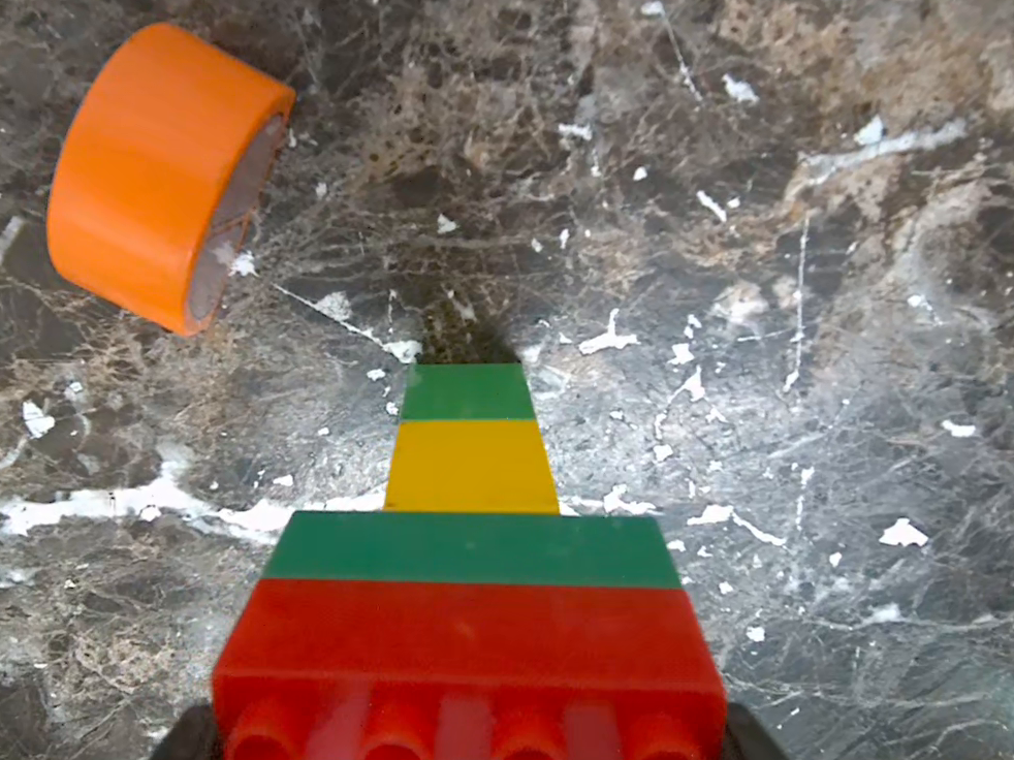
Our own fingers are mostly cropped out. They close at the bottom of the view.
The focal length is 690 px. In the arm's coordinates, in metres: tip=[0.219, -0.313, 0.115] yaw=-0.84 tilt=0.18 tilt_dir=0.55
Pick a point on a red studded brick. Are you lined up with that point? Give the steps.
Red studded brick: pixel (469, 643)
Spot straight below the gripper: (459, 746)
Gap right in the picture: about 0.001 m
Gap up in the picture: about 0.016 m
Picture right, in the arm's axes = (cos(yaw), sin(yaw)) = (cos(-0.84), sin(-0.84)) = (0.667, -0.745)
Picture up, in the arm's axes = (-sin(yaw), cos(yaw)) = (0.745, 0.667)
Move = gap right * picture right + gap up * picture up = 0.001 * (0.667, -0.745) + 0.016 * (0.745, 0.667) = (0.013, 0.010) m
New position = tip + move = (0.219, -0.313) + (0.013, 0.010) = (0.232, -0.303) m
Length of the move = sqrt(0.013^2 + 0.010^2) = 0.016 m
Lined up (within 0.02 m)? 0.016 < 0.02, so yes
